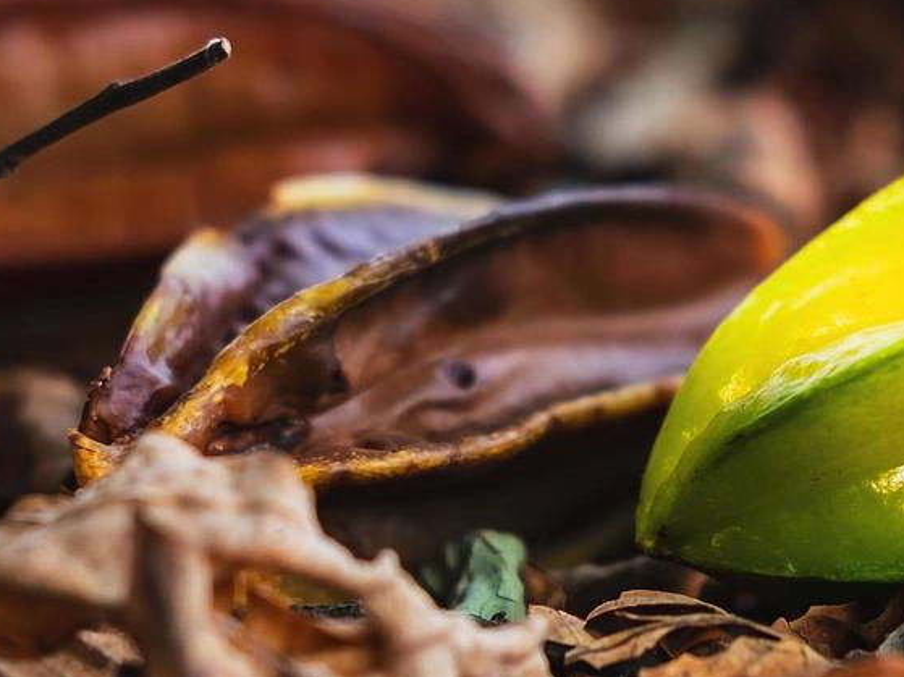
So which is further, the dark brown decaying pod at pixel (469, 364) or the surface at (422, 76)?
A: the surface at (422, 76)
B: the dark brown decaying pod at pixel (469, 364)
A
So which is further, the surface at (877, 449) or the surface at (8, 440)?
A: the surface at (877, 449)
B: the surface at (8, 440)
B
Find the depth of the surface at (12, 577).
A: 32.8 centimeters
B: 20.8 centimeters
B
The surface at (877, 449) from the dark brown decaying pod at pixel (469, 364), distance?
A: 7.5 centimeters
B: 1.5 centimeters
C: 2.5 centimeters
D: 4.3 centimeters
D
